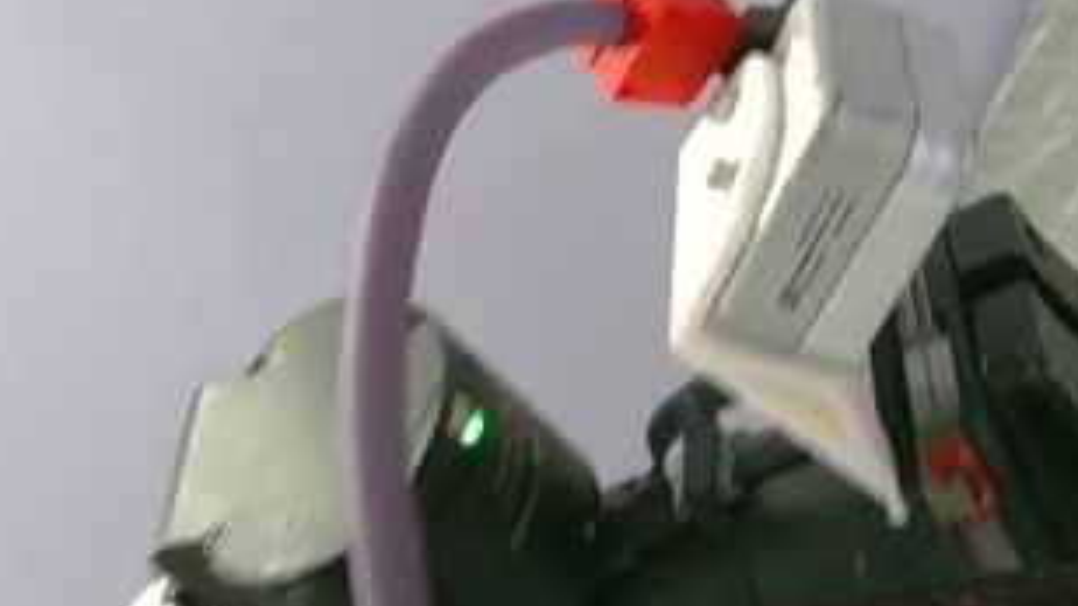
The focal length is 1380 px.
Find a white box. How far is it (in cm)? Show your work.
Pixel: (820, 208)
Opposite edges: (675, 214), (919, 262)
Span in pixels = sqrt((919 - 675)^2 + (262 - 214)^2) = 249 px
Real span ≈ 3.7 cm
Depth = focal length * real span / span in pixels = 1380 * 3.7 / 249 = 20.5 cm
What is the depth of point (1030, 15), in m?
0.777
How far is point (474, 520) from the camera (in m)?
0.230
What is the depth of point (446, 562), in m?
0.230
